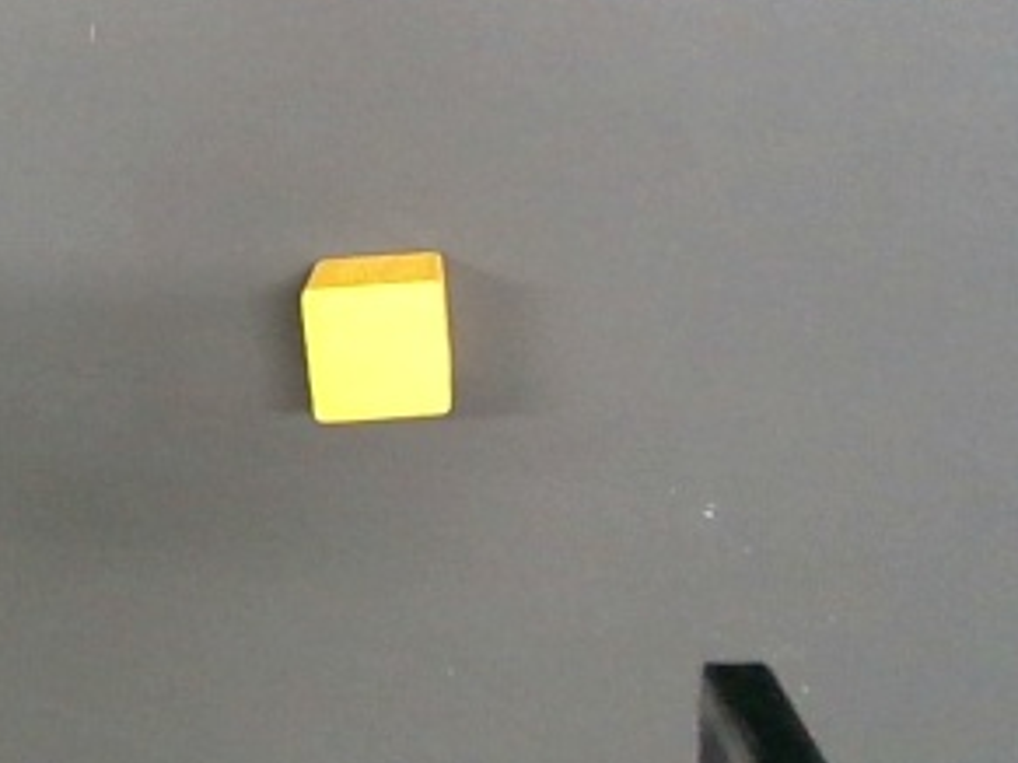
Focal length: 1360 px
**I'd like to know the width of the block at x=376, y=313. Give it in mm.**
About 52 mm.

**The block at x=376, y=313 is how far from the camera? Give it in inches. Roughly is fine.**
About 19 in.

